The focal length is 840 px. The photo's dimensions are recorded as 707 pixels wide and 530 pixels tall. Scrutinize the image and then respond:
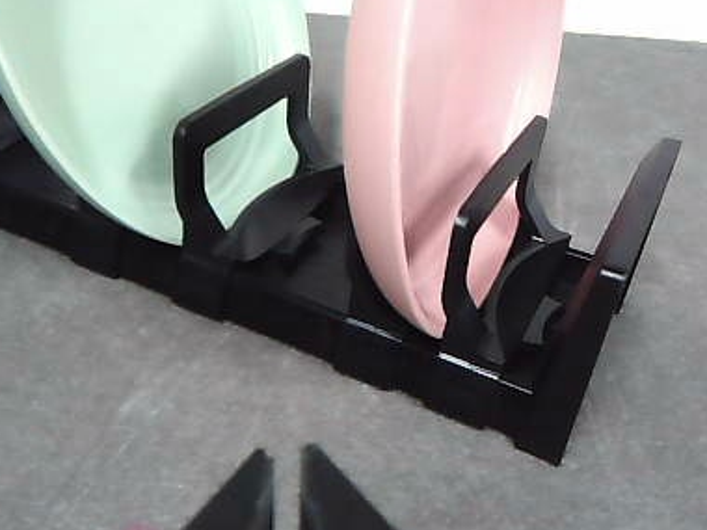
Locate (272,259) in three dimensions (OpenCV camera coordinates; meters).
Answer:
(-0.035, -0.002, 0.361)

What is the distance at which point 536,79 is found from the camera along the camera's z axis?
38.7 cm

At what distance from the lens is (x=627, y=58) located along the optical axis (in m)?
0.678

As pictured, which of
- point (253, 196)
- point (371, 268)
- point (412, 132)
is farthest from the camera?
point (253, 196)

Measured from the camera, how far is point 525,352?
325mm

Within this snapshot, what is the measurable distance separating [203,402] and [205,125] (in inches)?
4.25

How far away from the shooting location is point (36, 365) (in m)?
0.301

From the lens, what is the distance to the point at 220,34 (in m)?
0.402

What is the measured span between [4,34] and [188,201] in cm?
8.9

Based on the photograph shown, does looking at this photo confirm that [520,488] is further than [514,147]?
No

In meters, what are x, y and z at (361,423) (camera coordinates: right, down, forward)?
(0.003, 0.056, 0.299)

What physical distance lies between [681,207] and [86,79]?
319 mm

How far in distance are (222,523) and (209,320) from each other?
24.2 cm

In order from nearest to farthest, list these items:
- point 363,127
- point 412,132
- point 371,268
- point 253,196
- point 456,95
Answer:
point 363,127 < point 371,268 < point 412,132 < point 456,95 < point 253,196

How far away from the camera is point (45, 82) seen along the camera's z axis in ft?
0.995

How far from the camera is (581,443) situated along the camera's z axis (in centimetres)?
30.6

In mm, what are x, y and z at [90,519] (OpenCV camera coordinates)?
(-79, 77, 248)

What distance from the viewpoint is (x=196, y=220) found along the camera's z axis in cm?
33.1

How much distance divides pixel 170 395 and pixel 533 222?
0.172m

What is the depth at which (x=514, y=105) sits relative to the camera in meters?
0.390

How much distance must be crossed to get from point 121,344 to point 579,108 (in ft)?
1.246

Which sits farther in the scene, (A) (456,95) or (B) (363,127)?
(A) (456,95)

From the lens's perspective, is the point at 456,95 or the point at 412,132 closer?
the point at 412,132
